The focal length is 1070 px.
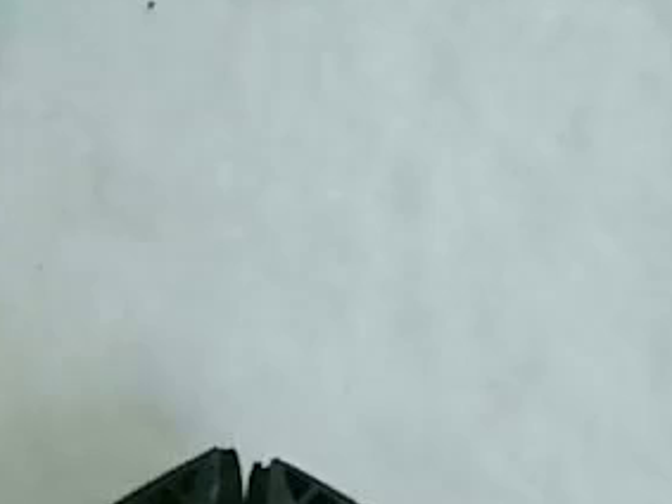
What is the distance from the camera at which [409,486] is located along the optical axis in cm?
13.8

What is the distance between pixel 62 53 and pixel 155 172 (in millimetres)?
20

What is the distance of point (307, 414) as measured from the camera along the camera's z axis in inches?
5.44

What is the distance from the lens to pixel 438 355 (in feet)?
0.465

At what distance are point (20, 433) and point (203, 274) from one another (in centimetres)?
3.1

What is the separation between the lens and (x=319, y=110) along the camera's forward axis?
0.147 meters

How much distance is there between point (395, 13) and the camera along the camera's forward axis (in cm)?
15.0

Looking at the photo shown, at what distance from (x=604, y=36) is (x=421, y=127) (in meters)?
0.029

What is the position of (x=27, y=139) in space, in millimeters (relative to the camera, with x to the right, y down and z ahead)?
(-40, -15, 141)

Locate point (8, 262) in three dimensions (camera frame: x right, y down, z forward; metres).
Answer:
(-0.042, 0.001, 0.138)

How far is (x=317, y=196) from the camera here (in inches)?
5.67

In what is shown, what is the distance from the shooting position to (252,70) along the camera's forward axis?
14.6 centimetres

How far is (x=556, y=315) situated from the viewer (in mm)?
145

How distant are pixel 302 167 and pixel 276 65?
0.014 meters

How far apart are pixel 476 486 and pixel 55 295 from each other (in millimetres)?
60

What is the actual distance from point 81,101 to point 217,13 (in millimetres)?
22

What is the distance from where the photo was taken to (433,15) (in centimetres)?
15.1

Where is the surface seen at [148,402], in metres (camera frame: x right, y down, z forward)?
(-0.024, 0.019, 0.136)
